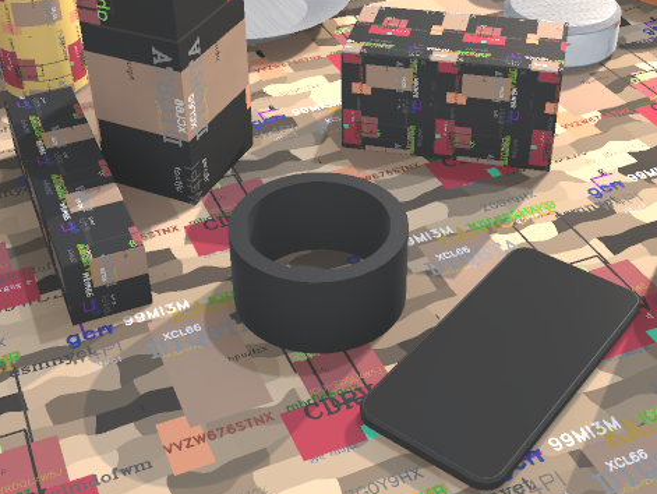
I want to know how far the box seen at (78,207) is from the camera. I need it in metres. 0.565
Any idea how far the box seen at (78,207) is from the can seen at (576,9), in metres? 0.404
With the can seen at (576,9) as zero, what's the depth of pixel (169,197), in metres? -0.119
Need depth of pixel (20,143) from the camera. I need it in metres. 0.617
